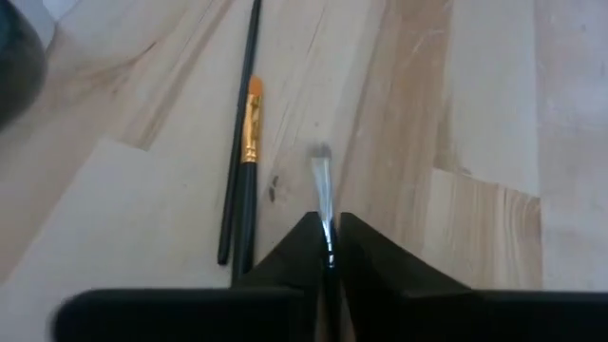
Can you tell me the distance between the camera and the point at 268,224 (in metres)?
0.098

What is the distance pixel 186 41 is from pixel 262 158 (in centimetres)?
6.1

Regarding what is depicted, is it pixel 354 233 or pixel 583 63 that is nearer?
pixel 354 233

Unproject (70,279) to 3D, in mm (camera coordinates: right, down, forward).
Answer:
(-69, 31, 89)

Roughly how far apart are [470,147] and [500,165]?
0.012m

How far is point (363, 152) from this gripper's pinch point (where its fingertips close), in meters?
0.029

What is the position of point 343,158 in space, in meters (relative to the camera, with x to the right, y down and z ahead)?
(0.013, -0.006, 0.108)

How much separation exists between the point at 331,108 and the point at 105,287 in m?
0.093

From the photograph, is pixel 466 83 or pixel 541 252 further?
pixel 466 83

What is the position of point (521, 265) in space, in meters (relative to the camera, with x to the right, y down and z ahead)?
(0.069, 0.029, 0.098)

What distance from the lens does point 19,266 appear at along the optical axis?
0.090 m

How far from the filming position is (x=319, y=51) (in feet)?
0.410

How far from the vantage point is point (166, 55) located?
120 millimetres

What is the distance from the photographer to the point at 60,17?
0.125 meters

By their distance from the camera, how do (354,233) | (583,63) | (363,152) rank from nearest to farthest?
(354,233) < (363,152) < (583,63)

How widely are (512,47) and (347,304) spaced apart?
128mm

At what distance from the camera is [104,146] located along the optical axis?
10.5 cm

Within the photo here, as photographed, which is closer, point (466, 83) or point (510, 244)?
point (510, 244)

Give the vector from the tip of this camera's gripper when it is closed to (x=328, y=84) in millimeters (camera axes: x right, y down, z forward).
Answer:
(-1, -54, 10)

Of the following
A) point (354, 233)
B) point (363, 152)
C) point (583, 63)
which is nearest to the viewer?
point (354, 233)

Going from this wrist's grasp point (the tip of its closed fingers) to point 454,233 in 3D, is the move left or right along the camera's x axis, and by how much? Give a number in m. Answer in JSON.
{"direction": "right", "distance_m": 0.039}

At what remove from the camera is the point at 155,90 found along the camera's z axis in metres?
0.114

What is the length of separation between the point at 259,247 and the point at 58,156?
7.5cm

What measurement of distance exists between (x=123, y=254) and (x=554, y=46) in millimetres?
188

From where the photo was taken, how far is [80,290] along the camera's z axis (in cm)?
8.9

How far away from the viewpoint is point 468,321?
0.126ft

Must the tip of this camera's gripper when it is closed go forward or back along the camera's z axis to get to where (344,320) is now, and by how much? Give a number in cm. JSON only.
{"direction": "back", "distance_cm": 2.1}
